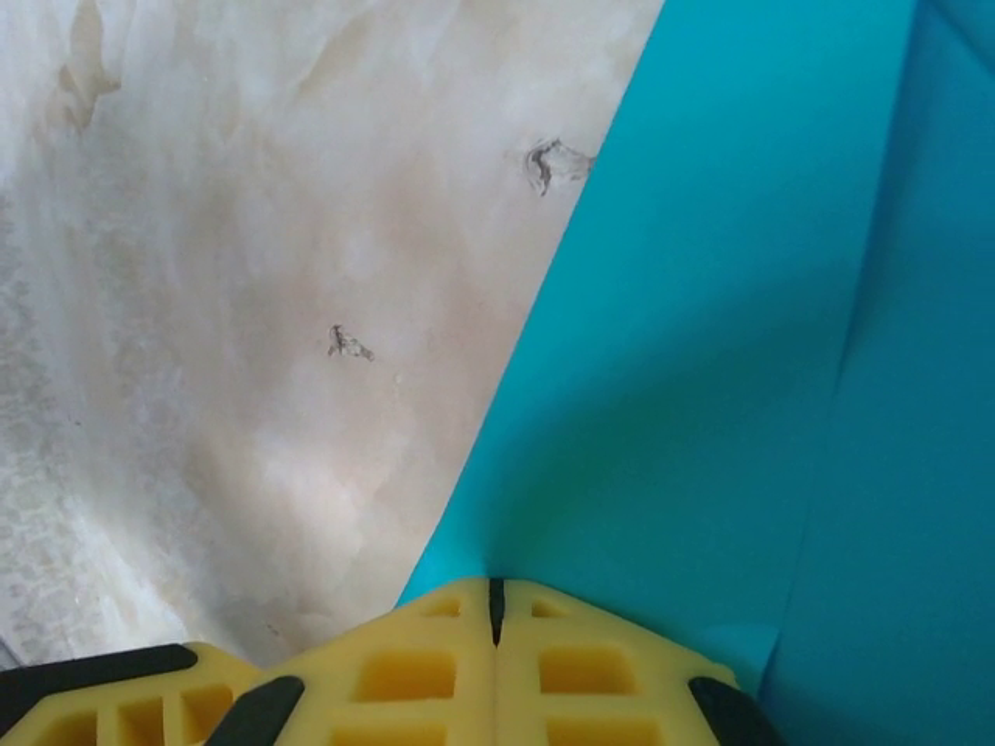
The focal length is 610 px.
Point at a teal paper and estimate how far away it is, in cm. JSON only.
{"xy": [638, 477], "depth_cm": 7.5}
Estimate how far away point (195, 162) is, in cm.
13.5
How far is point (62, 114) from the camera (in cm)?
18.2
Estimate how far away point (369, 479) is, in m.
0.113
